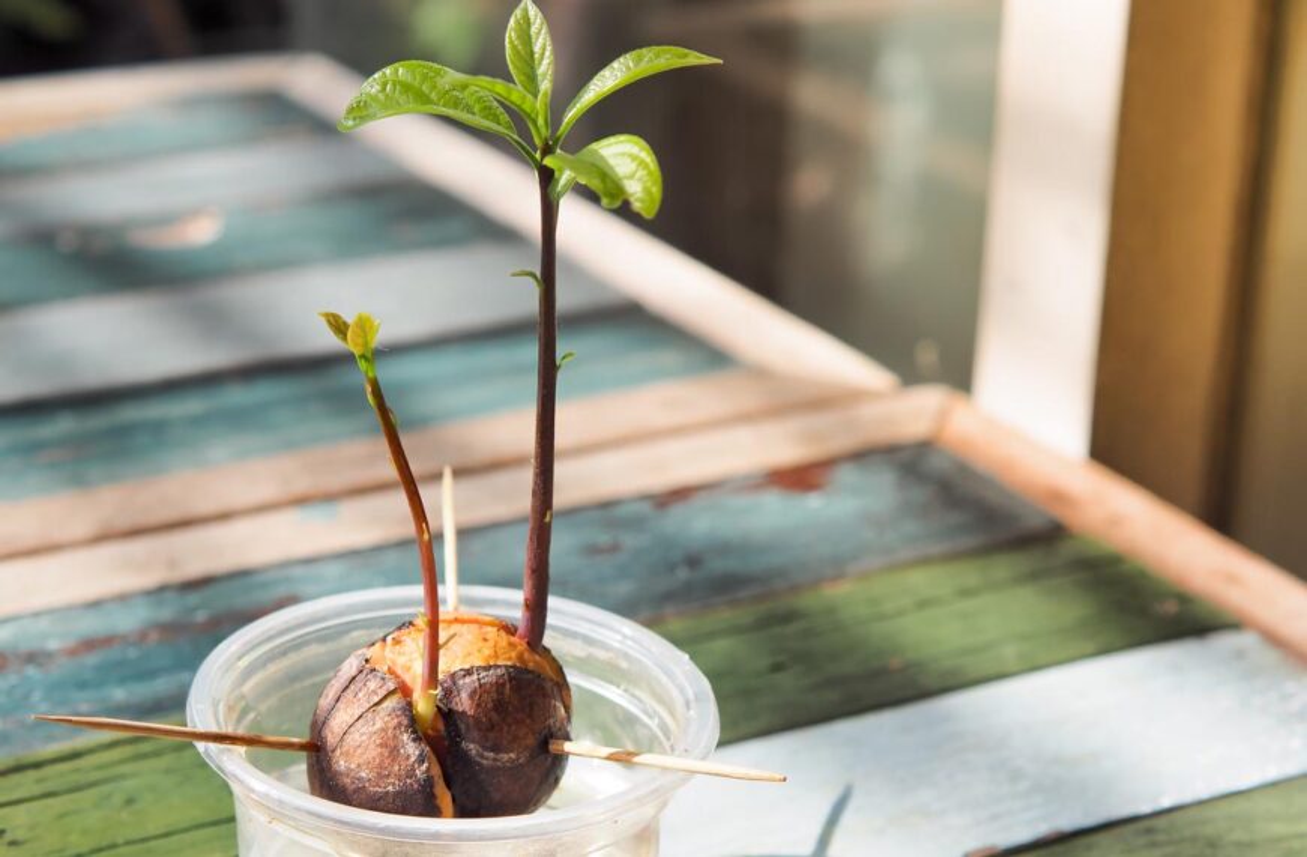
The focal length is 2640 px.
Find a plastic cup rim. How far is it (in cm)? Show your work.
Position in the image: (457, 826)
Endpoints: (191, 722), (718, 722)
Size in pixels = 718 − 191 = 527 px
Physical size ≈ 9.1 cm
Depth = focal length × physical size / size in pixels = 2640 × 9.1 / 527 = 45.6 cm
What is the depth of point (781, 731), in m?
0.577
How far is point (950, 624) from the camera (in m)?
0.629
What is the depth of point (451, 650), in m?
0.464
